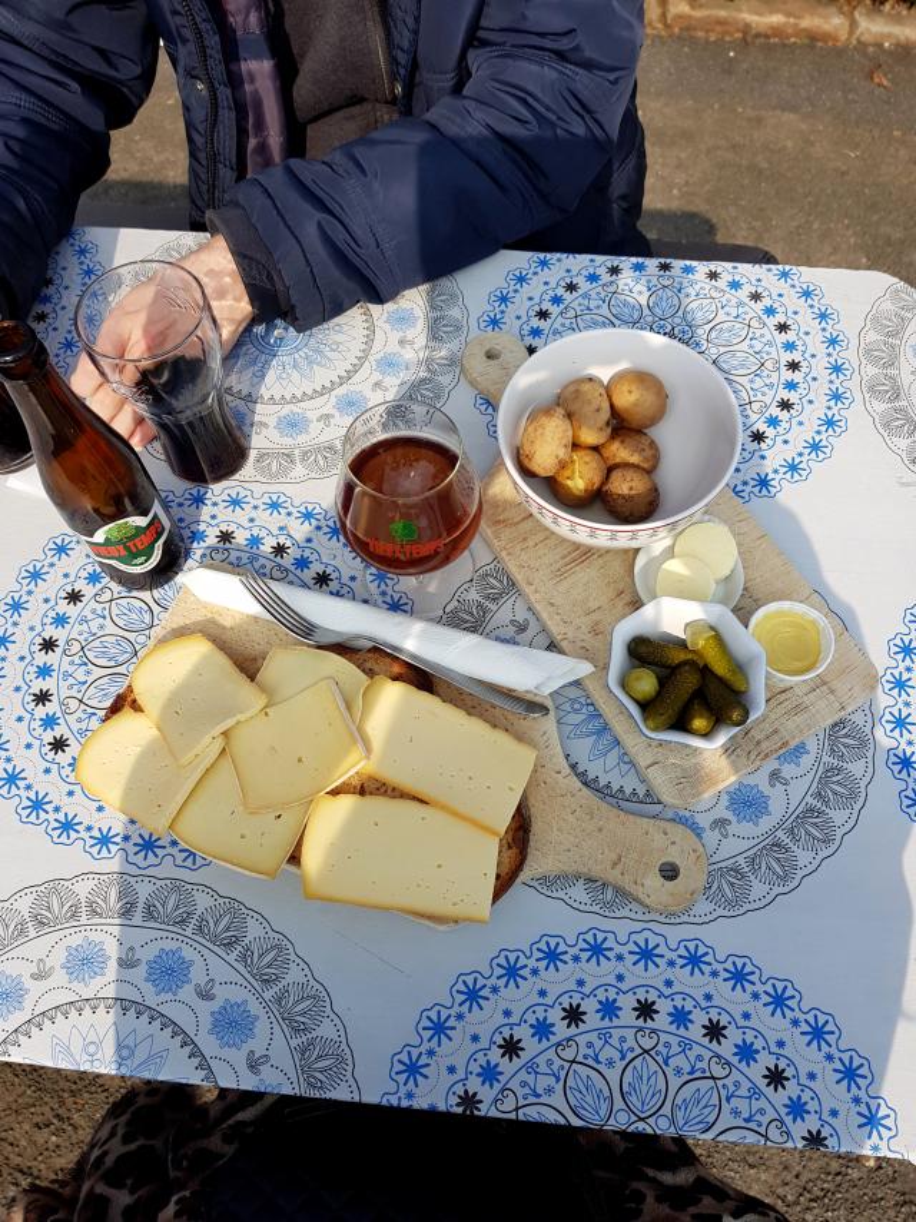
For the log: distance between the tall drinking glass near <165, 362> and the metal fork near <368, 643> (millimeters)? 208 mm
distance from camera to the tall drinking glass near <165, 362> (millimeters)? 747 mm
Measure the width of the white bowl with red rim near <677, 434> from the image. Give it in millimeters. 147 mm
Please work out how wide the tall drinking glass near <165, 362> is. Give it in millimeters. 71 mm
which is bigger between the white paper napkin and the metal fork the white paper napkin
